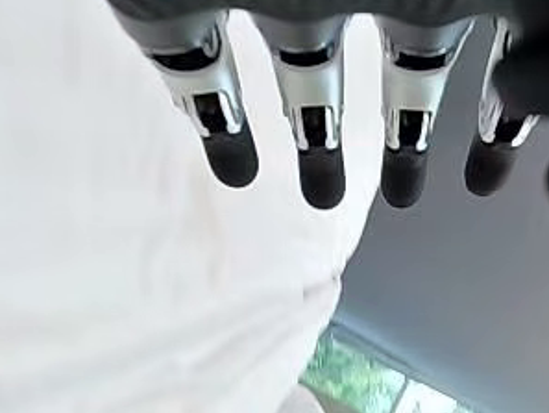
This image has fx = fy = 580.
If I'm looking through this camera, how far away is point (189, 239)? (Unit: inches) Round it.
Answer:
18 in.
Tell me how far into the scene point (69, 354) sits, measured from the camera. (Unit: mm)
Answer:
386 mm.
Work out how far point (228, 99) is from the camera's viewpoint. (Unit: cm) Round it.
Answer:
15 cm.
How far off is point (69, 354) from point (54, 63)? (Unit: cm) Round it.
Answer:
19 cm.
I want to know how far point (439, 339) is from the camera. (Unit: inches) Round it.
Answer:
46 in.
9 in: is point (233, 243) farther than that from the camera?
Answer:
Yes.
